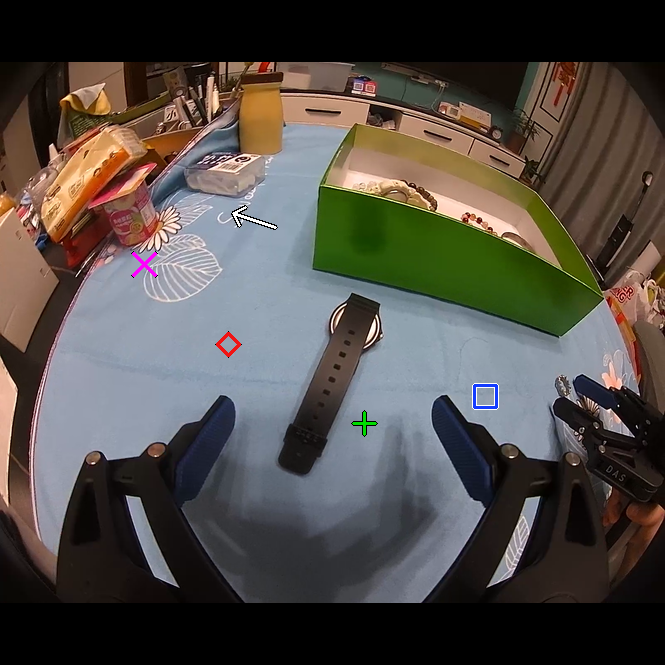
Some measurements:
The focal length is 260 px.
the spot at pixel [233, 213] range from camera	22 cm
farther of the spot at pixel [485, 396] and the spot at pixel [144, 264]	the spot at pixel [144, 264]
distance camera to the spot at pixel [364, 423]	14 cm
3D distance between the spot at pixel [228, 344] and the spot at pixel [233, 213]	15 cm
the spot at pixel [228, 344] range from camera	15 cm
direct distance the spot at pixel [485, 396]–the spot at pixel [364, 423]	9 cm
